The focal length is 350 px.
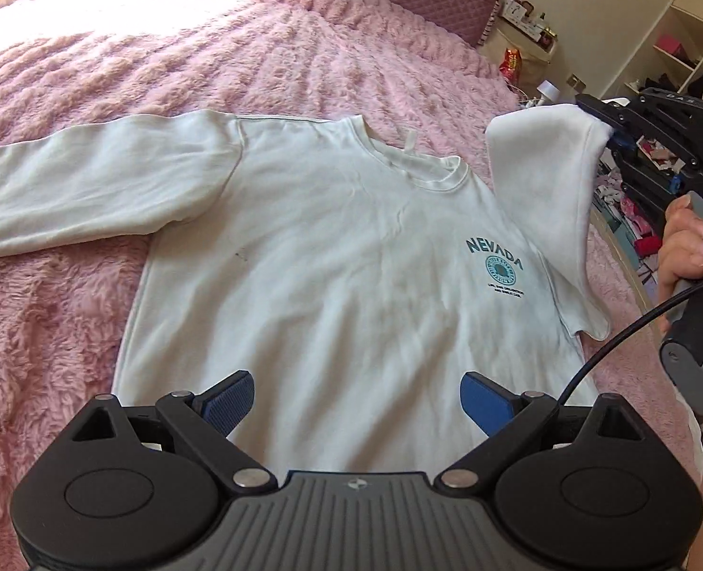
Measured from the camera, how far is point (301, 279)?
27.8 cm

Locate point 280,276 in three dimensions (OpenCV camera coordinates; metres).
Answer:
(-0.055, -0.007, 0.271)

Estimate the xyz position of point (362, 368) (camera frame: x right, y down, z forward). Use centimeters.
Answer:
(0.8, 6.0, 25.2)

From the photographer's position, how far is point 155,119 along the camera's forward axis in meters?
0.31

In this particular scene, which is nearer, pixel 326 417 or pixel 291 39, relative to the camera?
pixel 326 417

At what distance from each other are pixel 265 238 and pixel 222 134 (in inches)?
6.00

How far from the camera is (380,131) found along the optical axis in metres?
0.50

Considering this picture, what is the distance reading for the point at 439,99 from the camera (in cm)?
82.0

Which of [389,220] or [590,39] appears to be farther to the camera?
[590,39]

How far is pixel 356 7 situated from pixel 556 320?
55.74 inches

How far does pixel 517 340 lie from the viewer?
13.55 inches

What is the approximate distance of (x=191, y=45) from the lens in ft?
1.60

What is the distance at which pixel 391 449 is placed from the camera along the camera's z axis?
0.22 meters

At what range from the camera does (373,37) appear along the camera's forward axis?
1.14 meters

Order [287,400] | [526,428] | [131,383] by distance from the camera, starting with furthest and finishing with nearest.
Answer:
[287,400] → [131,383] → [526,428]

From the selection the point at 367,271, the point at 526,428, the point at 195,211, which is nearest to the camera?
the point at 526,428

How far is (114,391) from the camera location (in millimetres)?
167

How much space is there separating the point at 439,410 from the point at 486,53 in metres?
2.00

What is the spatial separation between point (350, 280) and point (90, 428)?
0.791ft

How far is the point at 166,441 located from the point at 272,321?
0.538ft

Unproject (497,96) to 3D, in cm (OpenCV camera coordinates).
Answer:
(57.5, -75.6, 117.2)

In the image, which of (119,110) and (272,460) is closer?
(272,460)

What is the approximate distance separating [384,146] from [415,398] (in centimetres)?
34.6
